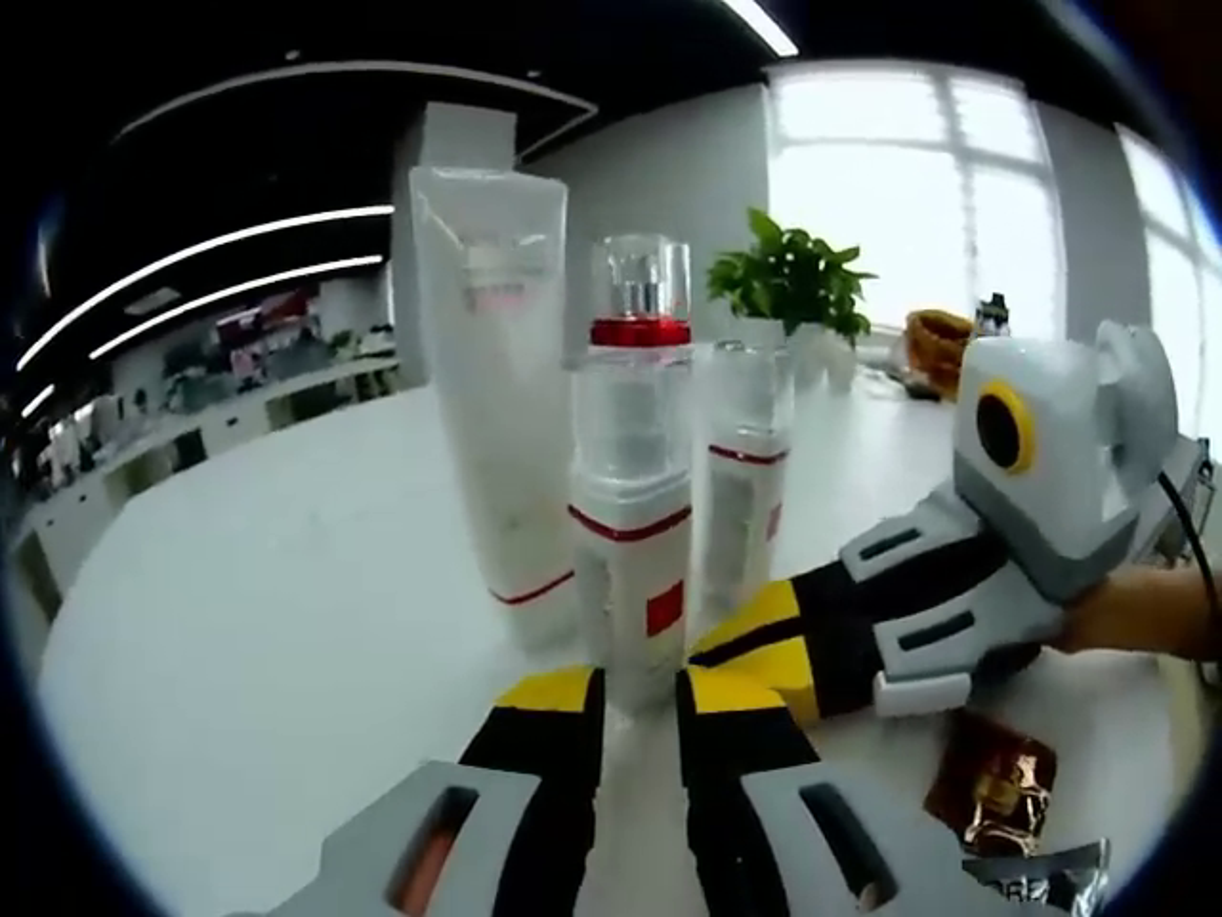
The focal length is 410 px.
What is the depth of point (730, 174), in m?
1.869
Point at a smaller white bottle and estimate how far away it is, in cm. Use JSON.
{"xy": [749, 409], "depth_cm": 14.6}
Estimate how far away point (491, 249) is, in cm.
10.8
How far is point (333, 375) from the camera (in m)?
1.834
